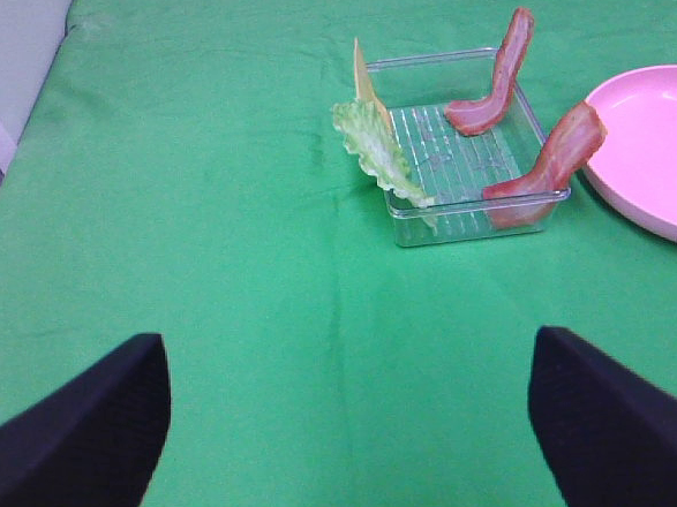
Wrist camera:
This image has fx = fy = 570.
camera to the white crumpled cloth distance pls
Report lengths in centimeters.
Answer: I can't see the white crumpled cloth here.
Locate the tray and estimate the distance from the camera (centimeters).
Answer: [465, 217], 42.4 centimetres
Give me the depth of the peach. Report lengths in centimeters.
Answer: I can't tell, because I don't see any peach.
